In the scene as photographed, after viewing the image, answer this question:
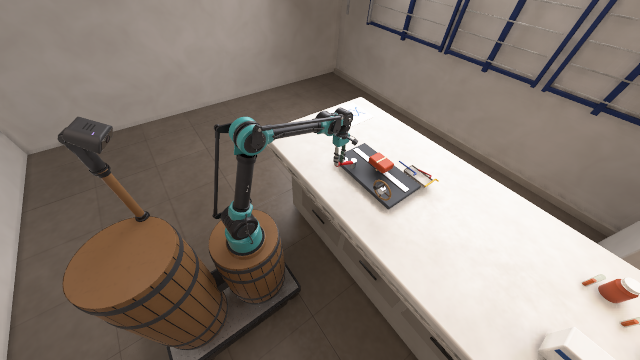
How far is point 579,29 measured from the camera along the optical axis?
6.340ft

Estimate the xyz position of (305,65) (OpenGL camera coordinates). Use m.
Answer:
(-0.248, 1.957, -4.053)

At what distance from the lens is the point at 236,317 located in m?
1.515

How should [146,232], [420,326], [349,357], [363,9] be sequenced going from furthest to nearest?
[363,9], [349,357], [420,326], [146,232]

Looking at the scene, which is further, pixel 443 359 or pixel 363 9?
pixel 363 9

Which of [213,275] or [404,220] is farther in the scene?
[213,275]

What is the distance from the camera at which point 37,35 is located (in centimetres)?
216.5

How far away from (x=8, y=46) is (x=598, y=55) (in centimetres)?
501.8

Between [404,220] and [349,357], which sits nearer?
[404,220]

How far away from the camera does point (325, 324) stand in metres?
1.652

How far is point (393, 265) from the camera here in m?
1.082

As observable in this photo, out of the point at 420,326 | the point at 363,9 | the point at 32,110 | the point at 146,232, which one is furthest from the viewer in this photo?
the point at 363,9

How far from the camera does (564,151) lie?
231.9 cm

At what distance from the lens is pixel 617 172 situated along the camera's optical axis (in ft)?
6.857

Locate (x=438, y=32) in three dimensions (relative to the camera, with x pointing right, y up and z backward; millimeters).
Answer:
(1395, 1737, -2792)

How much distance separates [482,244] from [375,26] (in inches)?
129.88

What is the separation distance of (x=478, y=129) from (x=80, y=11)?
4335 millimetres

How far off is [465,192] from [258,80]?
11.032 feet

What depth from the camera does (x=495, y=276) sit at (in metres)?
1.069

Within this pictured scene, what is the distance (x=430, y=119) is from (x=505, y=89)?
936mm

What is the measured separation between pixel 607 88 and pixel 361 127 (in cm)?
207.0

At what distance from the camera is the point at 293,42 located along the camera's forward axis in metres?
3.671

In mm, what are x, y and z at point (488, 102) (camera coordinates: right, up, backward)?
(1899, 874, -2672)
